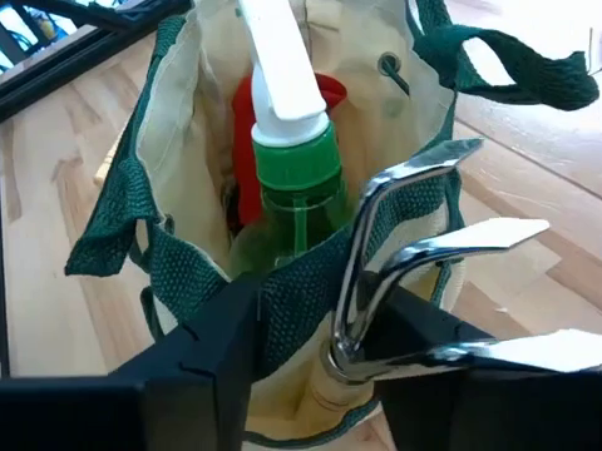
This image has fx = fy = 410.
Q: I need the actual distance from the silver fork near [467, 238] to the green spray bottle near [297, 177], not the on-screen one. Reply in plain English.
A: Measured in 3D, the distance from the silver fork near [467, 238] to the green spray bottle near [297, 177] is 0.051 m.
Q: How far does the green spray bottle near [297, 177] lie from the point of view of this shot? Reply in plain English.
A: The z-distance from the camera to the green spray bottle near [297, 177] is 0.112 m.
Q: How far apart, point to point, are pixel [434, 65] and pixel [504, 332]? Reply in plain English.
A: Straight-line distance, pixel [434, 65] to pixel [504, 332]: 0.141 m.
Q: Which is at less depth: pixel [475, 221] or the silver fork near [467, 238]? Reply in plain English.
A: In the depth comparison of pixel [475, 221] and the silver fork near [467, 238], the closer one is the silver fork near [467, 238].
